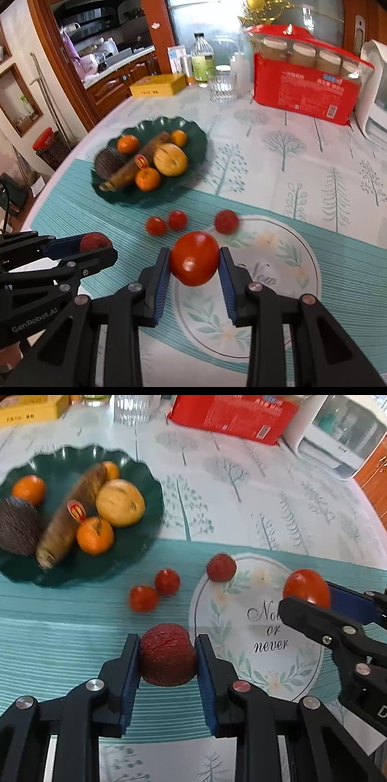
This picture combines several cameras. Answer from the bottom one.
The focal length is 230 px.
Tell me the width of the dark red bayberry near (167,654) in the real world. [inches]

1.0

